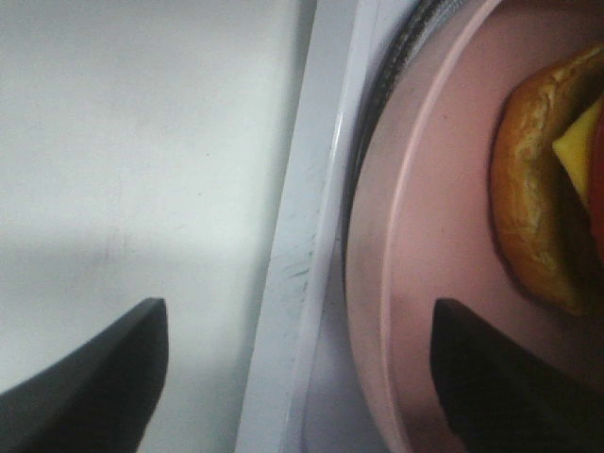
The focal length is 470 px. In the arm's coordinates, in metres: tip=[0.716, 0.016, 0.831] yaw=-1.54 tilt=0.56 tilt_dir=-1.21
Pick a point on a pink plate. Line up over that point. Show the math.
Pink plate: at (429, 245)
Going straight down, the gripper lands at: (198, 255)
Offset right in the image ≈ 0.068 m
Offset up in the image ≈ 0.008 m
Image right, in the arm's axes = (cos(yaw), sin(yaw)) = (cos(-1.54), sin(-1.54)) = (0.031, -1.000)
Image up, in the arm's axes = (-sin(yaw), cos(yaw)) = (1.000, 0.031)
Move = offset right × image right + offset up × image up = 0.068 × (0.031, -1.000) + 0.008 × (1.000, 0.031) = (0.010, -0.068) m
Target = tip + move = (0.716, 0.016) + (0.010, -0.068) = (0.726, -0.052) m
Length of the move = √(0.010² + (-0.068)²) = 0.069 m
Lined up already (within 0.02 m)? 0.069 ≥ 0.02, so no
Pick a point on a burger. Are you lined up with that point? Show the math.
Burger: at (546, 193)
Going straight down, the gripper lands at: (198, 255)
Offset right in the image ≈ 0.099 m
Offset up in the image ≈ 0.028 m
Image right, in the arm's axes = (cos(yaw), sin(yaw)) = (cos(-1.54), sin(-1.54)) = (0.031, -1.000)
Image up, in the arm's axes = (-sin(yaw), cos(yaw)) = (1.000, 0.031)
Move = offset right × image right + offset up × image up = 0.099 × (0.031, -1.000) + 0.028 × (1.000, 0.031) = (0.031, -0.098) m
Target = tip + move = (0.716, 0.016) + (0.031, -0.098) = (0.747, -0.082) m
Length of the move = √(0.031² + (-0.098)²) = 0.103 m
Lined up (within 0.02 m)? 0.103 ≥ 0.02, so no
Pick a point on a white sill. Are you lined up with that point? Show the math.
White sill: at (302, 237)
Going straight down, the gripper lands at: (198, 255)
Offset right in the image ≈ 0.023 m
Offset up in the image ≈ 0.013 m
Image right, in the arm's axes = (cos(yaw), sin(yaw)) = (cos(-1.54), sin(-1.54)) = (0.031, -1.000)
Image up, in the arm's axes = (-sin(yaw), cos(yaw)) = (1.000, 0.031)
Move = offset right × image right + offset up × image up = 0.023 × (0.031, -1.000) + 0.013 × (1.000, 0.031) = (0.014, -0.023) m
Target = tip + move = (0.716, 0.016) + (0.014, -0.023) = (0.730, -0.007) m
Length of the move = √(0.014² + (-0.023)²) = 0.027 m
Lined up (within 0.02 m)? 0.027 ≥ 0.02, so no
